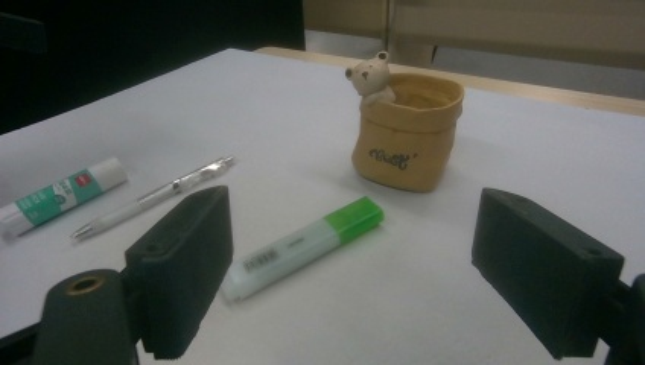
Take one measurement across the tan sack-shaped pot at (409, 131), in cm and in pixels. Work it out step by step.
Actual size ≈ 9.6 cm
Opposite edges: (379, 182), (408, 73)
Size in the image = √((408 − 379)² + (182 − 73)²) = 113 px
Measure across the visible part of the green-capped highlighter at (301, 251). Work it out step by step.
Actual size ≈ 2.1 cm
Opposite edges: (293, 235), (308, 263)
Size in the image = √((308 − 293)² + (263 − 235)²) = 32 px
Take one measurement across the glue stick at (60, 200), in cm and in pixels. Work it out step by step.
Actual size ≈ 2.4 cm
Opposite edges: (53, 185), (66, 211)
Size in the image = √((66 − 53)² + (211 − 185)²) = 29 px
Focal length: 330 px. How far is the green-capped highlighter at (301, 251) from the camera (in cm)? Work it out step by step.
Distance = focal length × actual size / size in the image = 330 × 2.1 / 32 = 21.7 cm
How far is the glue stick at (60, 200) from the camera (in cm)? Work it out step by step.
Distance = focal length × actual size / size in the image = 330 × 2.4 / 29 = 27.3 cm
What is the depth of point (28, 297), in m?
0.23
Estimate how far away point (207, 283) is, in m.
0.08
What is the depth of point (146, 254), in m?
0.06
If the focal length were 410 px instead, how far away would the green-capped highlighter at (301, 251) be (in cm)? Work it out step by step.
Distance = focal length × actual size / size in the image = 410 × 2.1 / 32 = 26.9 cm
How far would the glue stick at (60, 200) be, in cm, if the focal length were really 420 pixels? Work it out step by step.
Distance = focal length × actual size / size in the image = 420 × 2.4 / 29 = 34.8 cm
